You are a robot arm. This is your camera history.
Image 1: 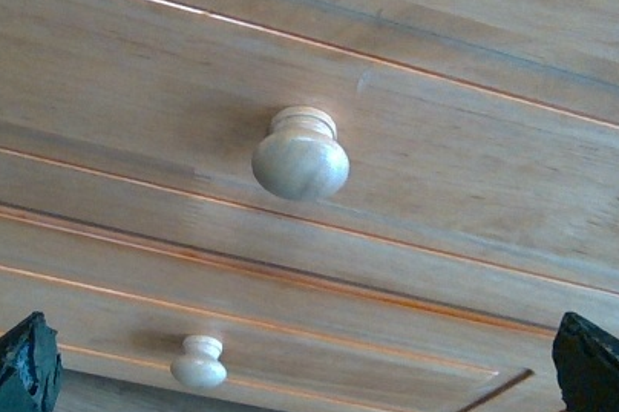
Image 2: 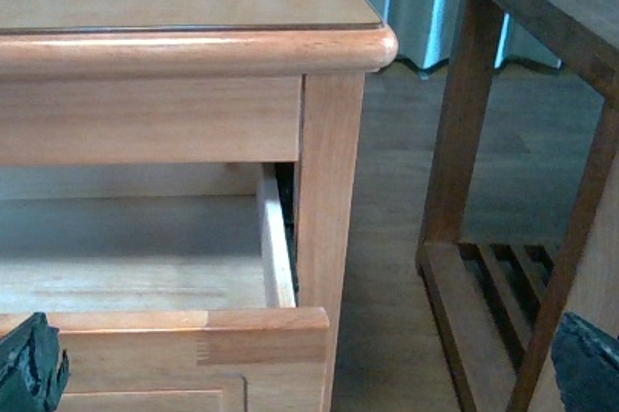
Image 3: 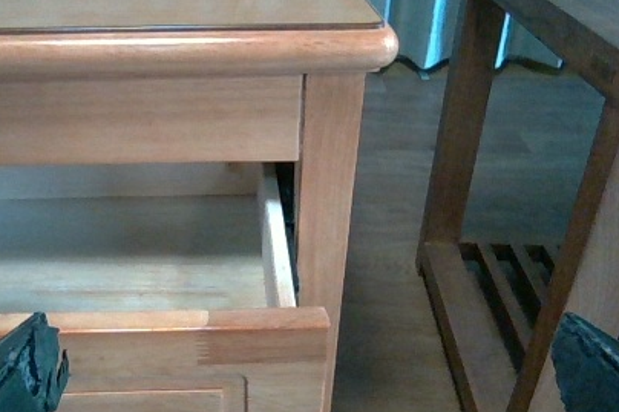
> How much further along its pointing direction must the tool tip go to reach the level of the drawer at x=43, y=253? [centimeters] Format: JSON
{"result_cm": 33.5}
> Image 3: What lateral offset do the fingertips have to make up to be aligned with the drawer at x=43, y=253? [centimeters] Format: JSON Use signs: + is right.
{"right_cm": -17.3}
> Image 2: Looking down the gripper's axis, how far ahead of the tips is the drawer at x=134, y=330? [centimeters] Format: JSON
{"result_cm": 13.5}
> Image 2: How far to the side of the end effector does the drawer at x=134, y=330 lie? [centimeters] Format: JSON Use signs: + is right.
{"right_cm": -5.8}
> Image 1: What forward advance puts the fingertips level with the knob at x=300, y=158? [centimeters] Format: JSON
{"result_cm": 6.2}
